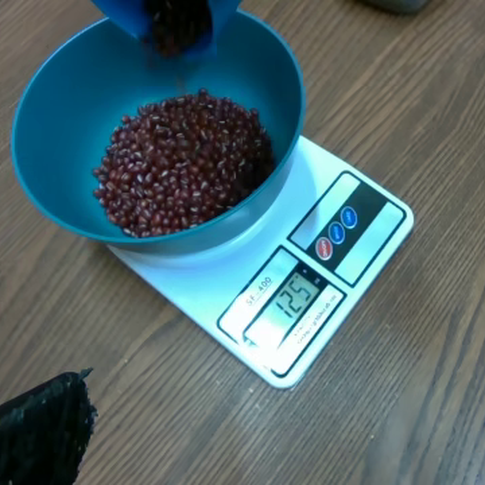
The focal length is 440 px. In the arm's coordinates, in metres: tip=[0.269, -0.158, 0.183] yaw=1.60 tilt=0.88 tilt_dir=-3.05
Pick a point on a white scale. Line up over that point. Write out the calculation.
White scale: at (268, 290)
Spot straight below the gripper: (324, 424)
Offset right in the image ≈ -0.035 m
Offset up in the image ≈ 0.080 m
Image right, in the arm's axes = (cos(yaw), sin(yaw)) = (cos(1.60), sin(1.60)) = (-0.029, 1.000)
Image up, in the arm's axes = (-sin(yaw), cos(yaw)) = (-1.000, -0.029)
Move = offset right × image right + offset up × image up = -0.035 × (-0.029, 1.000) + 0.080 × (-1.000, -0.029) = (-0.079, -0.037) m
Target = tip + move = (0.269, -0.158) + (-0.079, -0.037) = (0.190, -0.195) m
Distance to move = √((-0.079)² + (-0.037)²) = 0.087 m
Lined up to begin with (within 0.02 m)? 0.087 ≥ 0.02, so no
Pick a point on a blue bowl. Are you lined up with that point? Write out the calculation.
Blue bowl: at (101, 78)
Spot straight below the gripper: (324, 424)
Offset right in the image ≈ -0.143 m
Offset up in the image ≈ 0.209 m
Image right, in the arm's axes = (cos(yaw), sin(yaw)) = (cos(1.60), sin(1.60)) = (-0.029, 1.000)
Image up, in the arm's axes = (-sin(yaw), cos(yaw)) = (-1.000, -0.029)
Move = offset right × image right + offset up × image up = -0.143 × (-0.029, 1.000) + 0.209 × (-1.000, -0.029) = (-0.205, -0.149) m
Target = tip + move = (0.269, -0.158) + (-0.205, -0.149) = (0.064, -0.307) m
Distance to move = √((-0.205)² + (-0.149)²) = 0.253 m
Lined up (within 0.02 m)? 0.253 ≥ 0.02, so no
